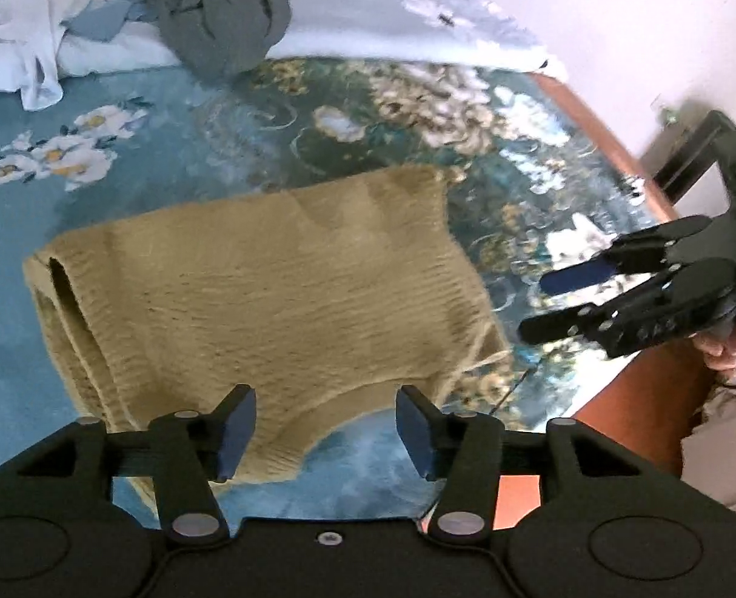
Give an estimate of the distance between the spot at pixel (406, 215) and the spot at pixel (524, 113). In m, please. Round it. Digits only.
0.57

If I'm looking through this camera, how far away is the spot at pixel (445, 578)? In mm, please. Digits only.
52

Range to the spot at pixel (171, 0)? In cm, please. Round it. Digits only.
53

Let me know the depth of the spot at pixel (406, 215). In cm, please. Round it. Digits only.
49

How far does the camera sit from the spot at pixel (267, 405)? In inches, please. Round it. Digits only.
13

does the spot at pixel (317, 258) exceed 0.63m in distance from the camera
no

